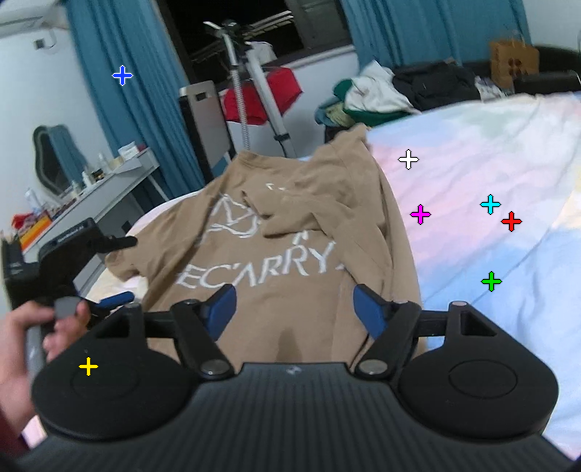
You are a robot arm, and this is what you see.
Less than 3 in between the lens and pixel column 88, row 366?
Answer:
yes
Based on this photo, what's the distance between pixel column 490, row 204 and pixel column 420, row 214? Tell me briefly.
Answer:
Just about 3.8 in.
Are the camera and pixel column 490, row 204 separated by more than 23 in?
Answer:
no
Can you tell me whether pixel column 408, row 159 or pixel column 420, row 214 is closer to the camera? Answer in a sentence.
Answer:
Pixel column 420, row 214 is closer.
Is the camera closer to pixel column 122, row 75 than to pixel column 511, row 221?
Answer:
no
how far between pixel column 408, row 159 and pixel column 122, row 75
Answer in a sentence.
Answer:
It comes to 78.9 in.
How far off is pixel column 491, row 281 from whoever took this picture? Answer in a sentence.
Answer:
The depth is 7.5 in.
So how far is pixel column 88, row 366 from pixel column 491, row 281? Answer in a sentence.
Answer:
It's about 10.6 in.
